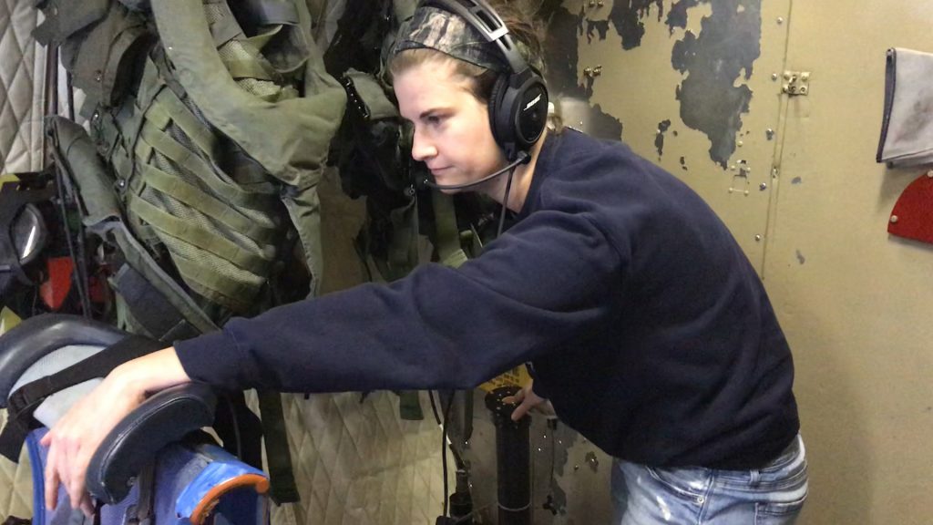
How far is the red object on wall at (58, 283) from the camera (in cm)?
110.9
